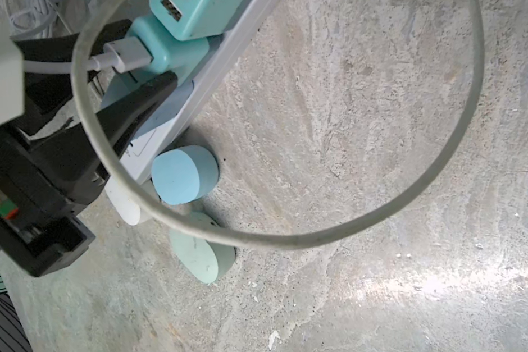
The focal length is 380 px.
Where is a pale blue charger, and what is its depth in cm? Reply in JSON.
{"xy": [186, 168], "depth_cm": 28.8}
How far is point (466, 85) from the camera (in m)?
0.198
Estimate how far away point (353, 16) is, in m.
0.219
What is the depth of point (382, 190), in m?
0.236
